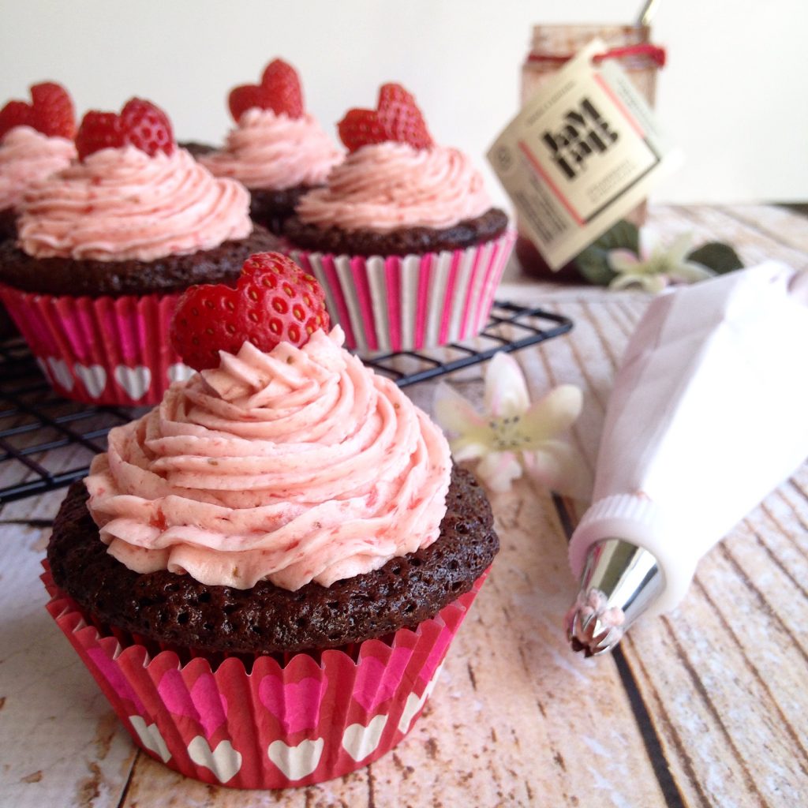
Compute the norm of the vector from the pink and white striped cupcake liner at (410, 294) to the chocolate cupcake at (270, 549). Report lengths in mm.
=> About 163 mm
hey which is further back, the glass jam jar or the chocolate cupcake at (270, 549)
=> The glass jam jar
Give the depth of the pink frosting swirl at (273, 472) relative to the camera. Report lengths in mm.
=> About 274 mm
